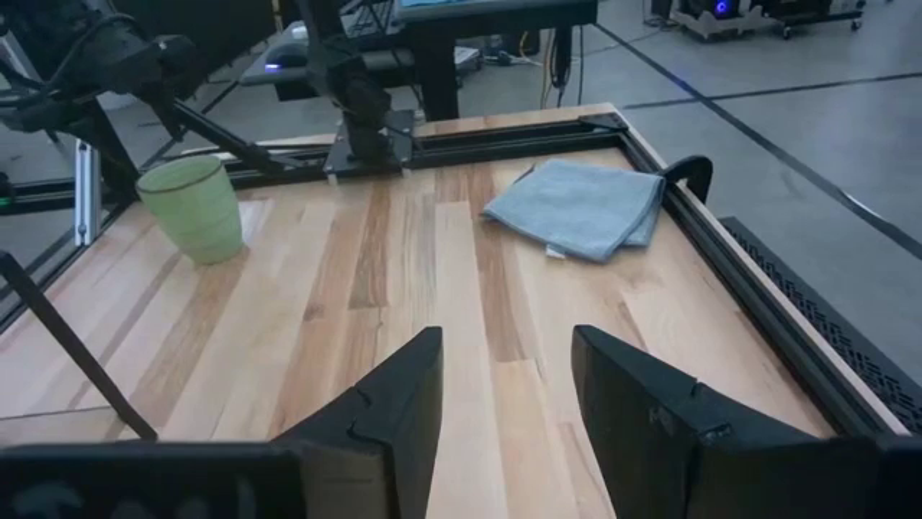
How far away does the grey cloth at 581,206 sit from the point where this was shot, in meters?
The camera is 0.539 m from the grey cloth at 581,206.
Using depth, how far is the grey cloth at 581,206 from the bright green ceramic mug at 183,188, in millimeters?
Estimated: 426 mm.
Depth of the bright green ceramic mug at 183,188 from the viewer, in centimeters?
About 47.6 cm from the camera.
